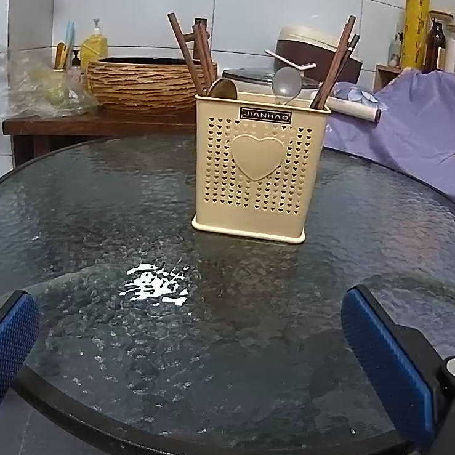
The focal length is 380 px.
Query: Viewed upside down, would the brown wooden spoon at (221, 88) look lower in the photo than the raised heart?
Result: yes
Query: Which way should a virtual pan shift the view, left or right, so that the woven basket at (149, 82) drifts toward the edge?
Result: right
